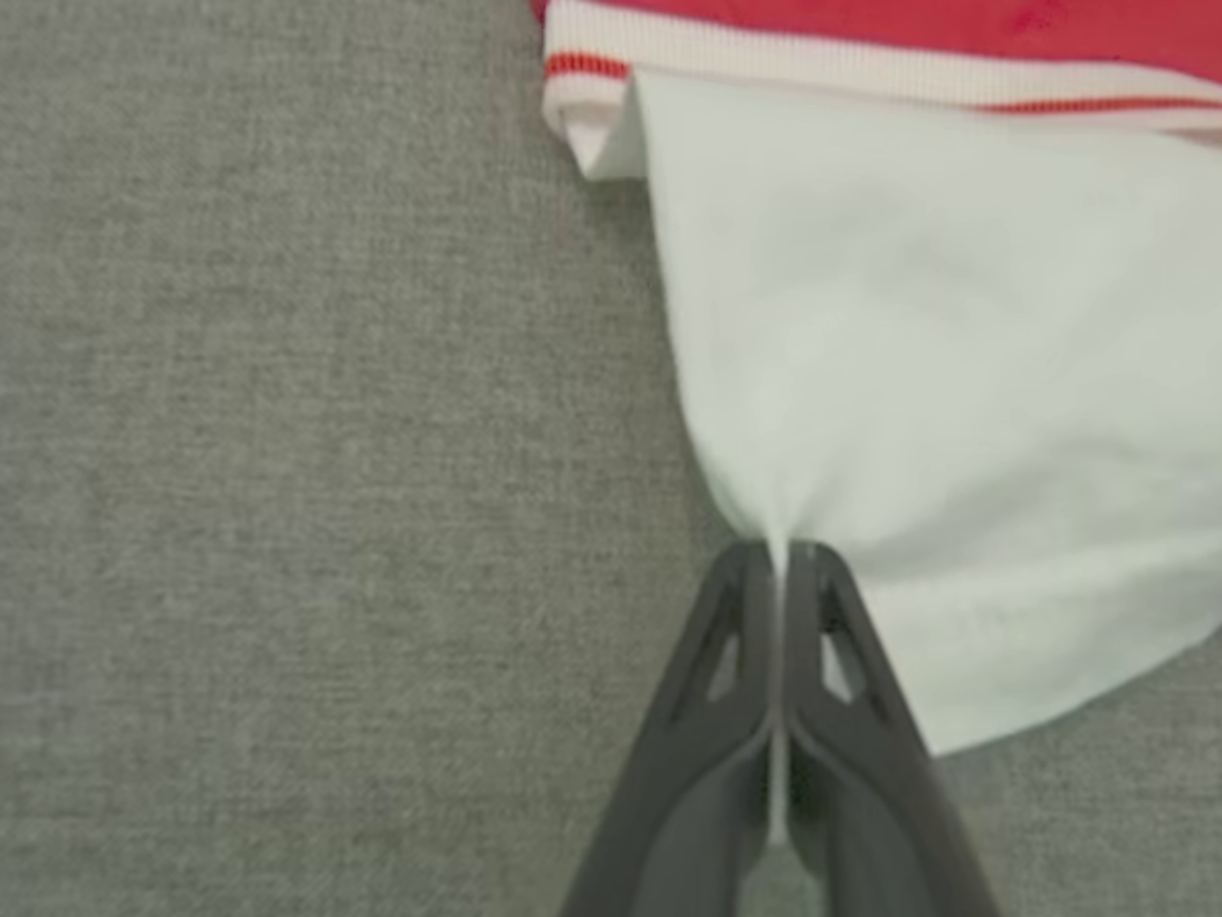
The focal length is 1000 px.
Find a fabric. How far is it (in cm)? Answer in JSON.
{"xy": [1089, 362], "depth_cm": 11.9}
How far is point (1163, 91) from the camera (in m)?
0.151
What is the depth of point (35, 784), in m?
0.113
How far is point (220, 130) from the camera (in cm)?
13.7
